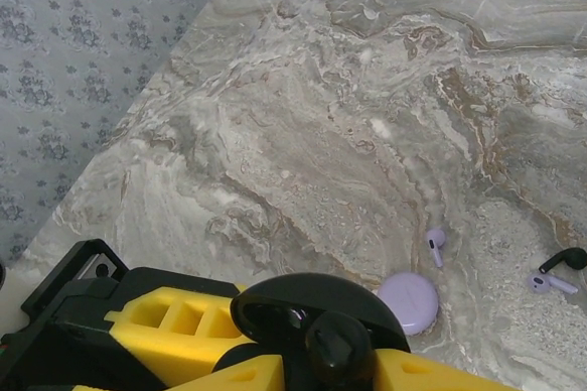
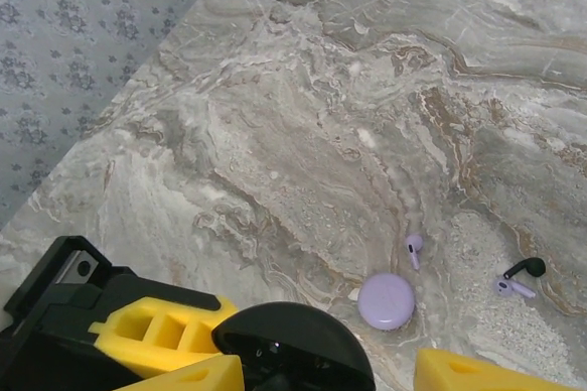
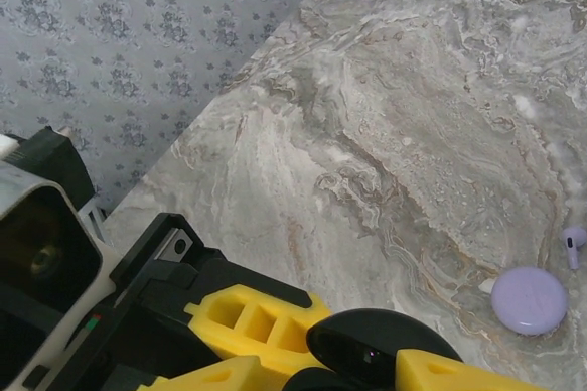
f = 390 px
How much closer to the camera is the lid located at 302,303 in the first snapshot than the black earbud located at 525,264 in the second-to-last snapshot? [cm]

23.6 centimeters

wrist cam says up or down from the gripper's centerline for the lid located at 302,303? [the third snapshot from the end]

Up

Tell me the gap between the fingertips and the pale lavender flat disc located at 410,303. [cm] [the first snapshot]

22.4 centimeters

